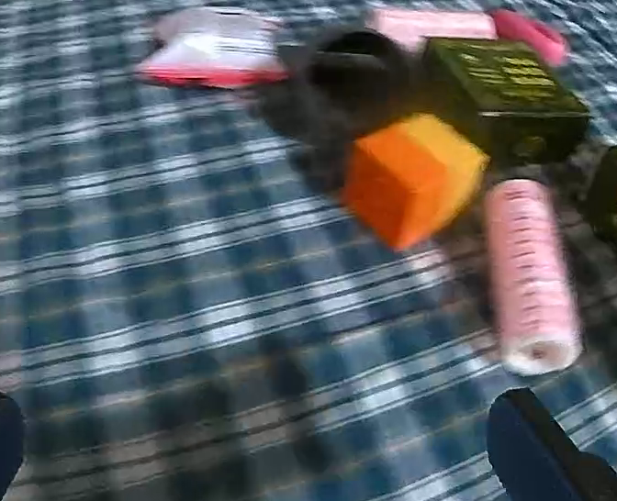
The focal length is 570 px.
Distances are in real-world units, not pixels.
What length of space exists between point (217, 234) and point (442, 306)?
0.085 m

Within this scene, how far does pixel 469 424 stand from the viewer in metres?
0.167

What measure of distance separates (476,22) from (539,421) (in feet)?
0.862

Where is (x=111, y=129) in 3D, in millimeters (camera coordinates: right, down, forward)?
(-88, -54, 240)

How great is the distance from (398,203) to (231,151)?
0.079 meters

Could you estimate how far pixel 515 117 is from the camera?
0.740ft

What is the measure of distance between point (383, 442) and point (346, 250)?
2.92 inches

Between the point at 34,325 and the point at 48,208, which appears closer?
the point at 34,325

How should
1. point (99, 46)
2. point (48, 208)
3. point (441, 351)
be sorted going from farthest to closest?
point (99, 46)
point (48, 208)
point (441, 351)

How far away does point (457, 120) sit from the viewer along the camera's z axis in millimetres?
236

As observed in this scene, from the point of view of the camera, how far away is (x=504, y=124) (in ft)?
0.744

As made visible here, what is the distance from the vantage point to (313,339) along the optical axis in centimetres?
18.1

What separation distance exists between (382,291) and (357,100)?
0.095 meters

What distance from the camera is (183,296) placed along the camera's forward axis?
187mm

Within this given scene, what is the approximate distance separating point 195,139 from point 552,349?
0.167 m

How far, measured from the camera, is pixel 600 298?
204 mm

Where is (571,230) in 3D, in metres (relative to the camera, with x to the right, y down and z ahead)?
(0.114, -0.008, 0.227)

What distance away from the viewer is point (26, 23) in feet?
0.992

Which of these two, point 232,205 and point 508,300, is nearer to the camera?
point 508,300

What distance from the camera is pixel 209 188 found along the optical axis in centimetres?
22.1

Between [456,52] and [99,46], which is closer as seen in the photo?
[456,52]

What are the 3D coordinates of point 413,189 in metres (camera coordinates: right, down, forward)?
(0.035, -0.020, 0.187)

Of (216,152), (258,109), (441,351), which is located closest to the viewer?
(441,351)
